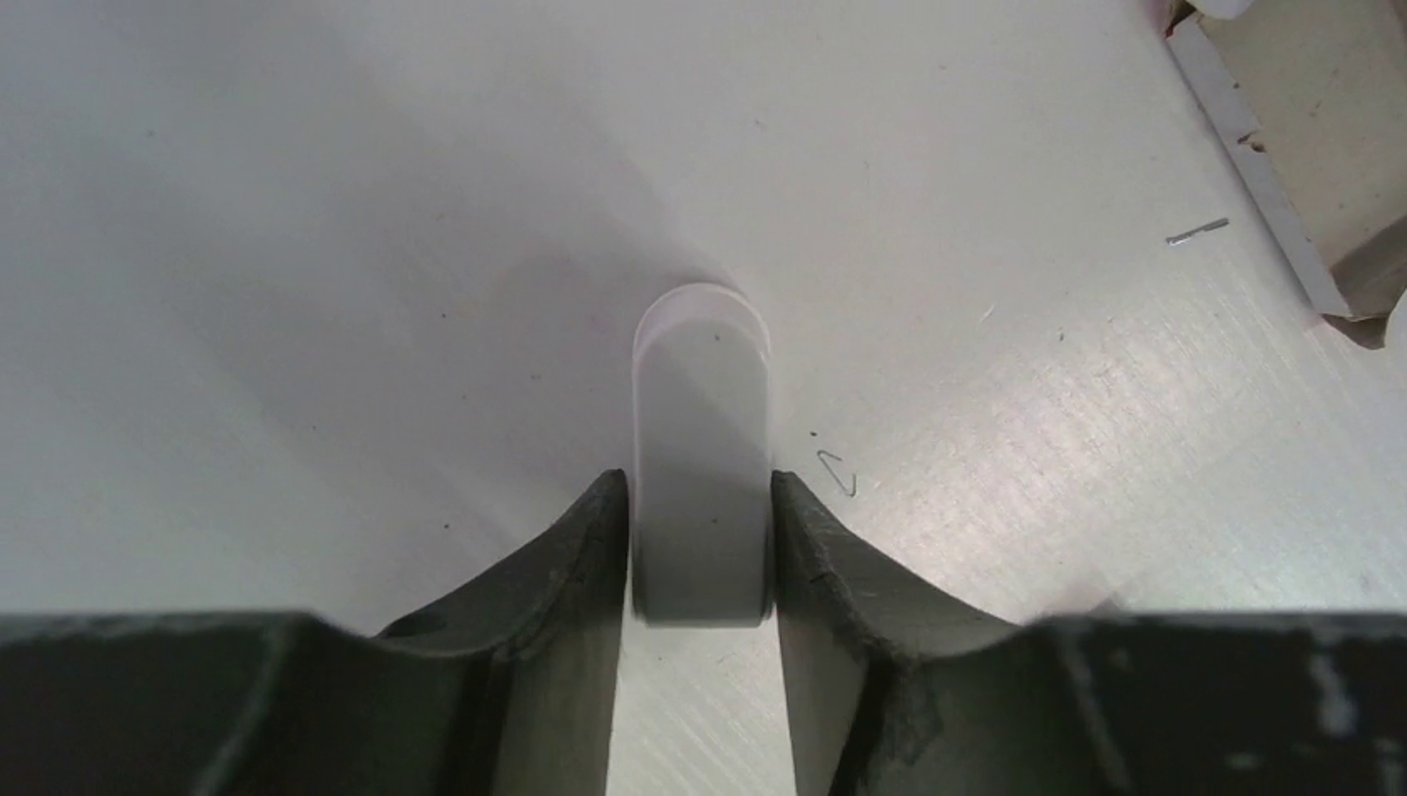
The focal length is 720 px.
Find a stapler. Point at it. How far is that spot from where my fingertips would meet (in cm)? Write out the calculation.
Where the fingertips would meet: at (699, 487), depth ≈ 14.9 cm
Stapler: at (702, 415), depth ≈ 11.3 cm
Ahead = object depth − fingertip depth = 11.3 − 14.9 = -3.6 cm
Right of the fingertips ≈ 0.1 cm
Down from the fingertips ≈ -1.6 cm
Straight-line distance = √(ahead² + right² + down²) = √((-3.6)² + 0.1² + (-1.6)²) = 3.9 cm
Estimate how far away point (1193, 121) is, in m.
0.138
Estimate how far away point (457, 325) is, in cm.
14.8
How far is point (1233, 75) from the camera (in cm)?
13.3
